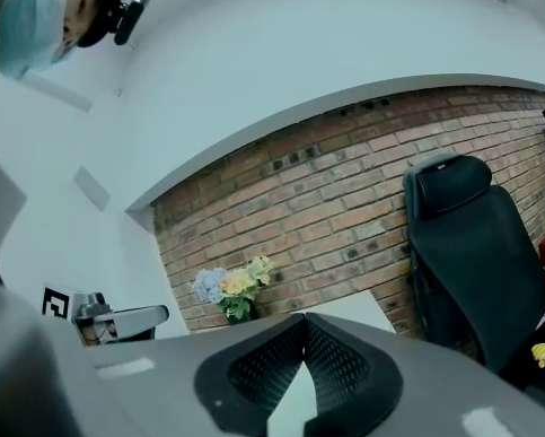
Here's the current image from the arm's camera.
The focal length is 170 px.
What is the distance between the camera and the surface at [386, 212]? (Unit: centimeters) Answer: The surface at [386, 212] sits 50.3cm from the camera.
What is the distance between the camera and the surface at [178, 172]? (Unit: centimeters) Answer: The surface at [178, 172] sits 64.8cm from the camera.
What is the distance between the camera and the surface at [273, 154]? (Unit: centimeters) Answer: The surface at [273, 154] sits 64.9cm from the camera.
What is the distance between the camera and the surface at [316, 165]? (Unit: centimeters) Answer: The surface at [316, 165] sits 59.4cm from the camera.
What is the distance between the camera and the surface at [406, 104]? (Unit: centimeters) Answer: The surface at [406, 104] sits 48.3cm from the camera.
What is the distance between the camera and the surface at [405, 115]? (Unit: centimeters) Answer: The surface at [405, 115] sits 48.7cm from the camera.
